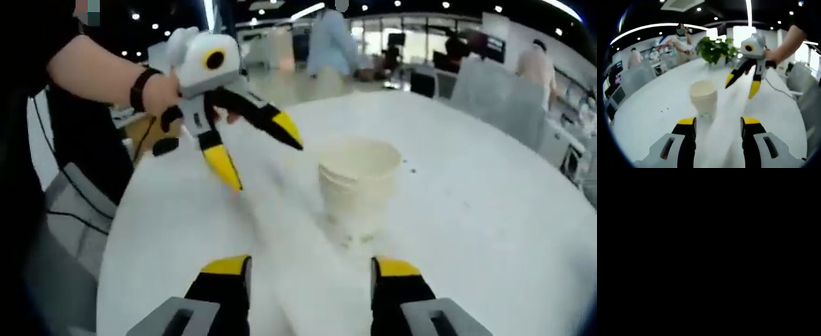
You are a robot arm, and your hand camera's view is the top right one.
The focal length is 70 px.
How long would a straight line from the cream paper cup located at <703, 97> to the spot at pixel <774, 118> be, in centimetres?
Around 25.4 centimetres, point to point.

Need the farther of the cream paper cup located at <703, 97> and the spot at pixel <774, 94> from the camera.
I'd go with the spot at pixel <774, 94>.

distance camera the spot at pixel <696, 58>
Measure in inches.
It's roughly 49.8 inches from the lens.

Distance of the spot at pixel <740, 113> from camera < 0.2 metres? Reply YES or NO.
NO

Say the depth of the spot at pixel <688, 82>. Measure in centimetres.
About 47.3 centimetres.

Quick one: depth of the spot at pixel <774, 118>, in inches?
About 7.4 inches from the camera.

